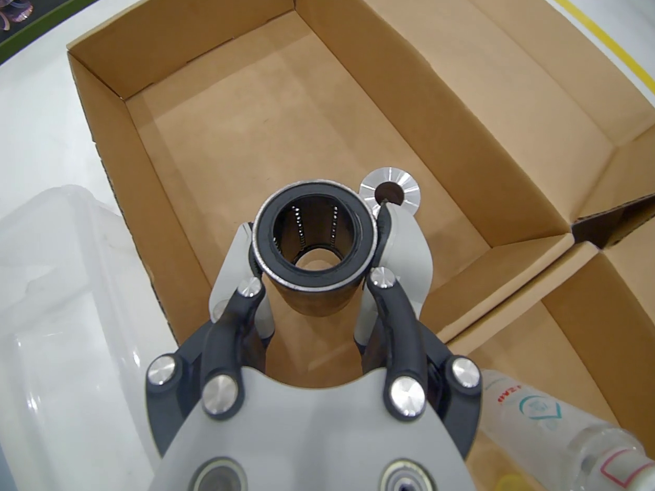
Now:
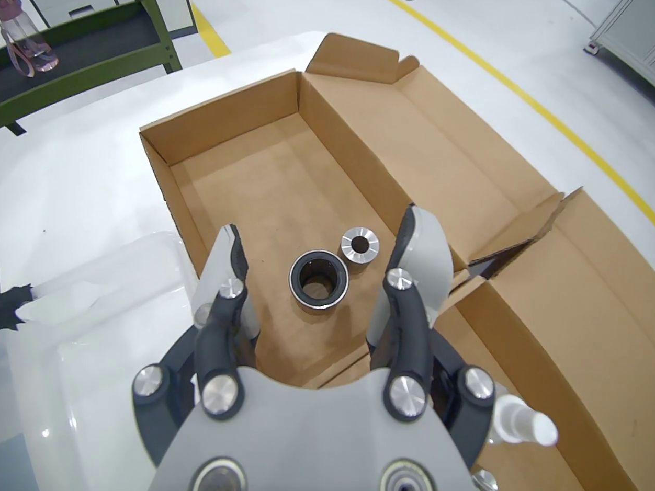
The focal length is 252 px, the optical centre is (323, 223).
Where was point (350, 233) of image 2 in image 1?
[374, 178]
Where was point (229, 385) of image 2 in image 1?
on the gripper
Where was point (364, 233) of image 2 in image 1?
[396, 177]
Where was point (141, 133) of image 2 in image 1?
[70, 52]
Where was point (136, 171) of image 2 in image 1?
hidden
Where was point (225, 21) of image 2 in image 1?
out of view
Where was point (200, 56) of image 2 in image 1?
out of view
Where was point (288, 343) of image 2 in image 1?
[287, 335]
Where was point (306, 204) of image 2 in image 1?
[309, 140]
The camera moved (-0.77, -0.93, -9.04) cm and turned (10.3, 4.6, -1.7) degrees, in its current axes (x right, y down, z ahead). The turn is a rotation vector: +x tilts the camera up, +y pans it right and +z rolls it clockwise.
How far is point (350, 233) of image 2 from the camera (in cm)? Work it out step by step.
In image 1: (374, 178)
Lens distortion: small
Without the rotation = (374, 178) rotated by (-10.3, -4.6, 1.7) degrees = (353, 225)
Disparity in y = 225 − 233 = -8 px, too small to triangulate
Depth by eye ≈ 25.4 cm
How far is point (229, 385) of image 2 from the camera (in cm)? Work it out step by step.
In image 1: it moves with the camera, so can't triangulate
Depth by eye ≈ 5.8 cm
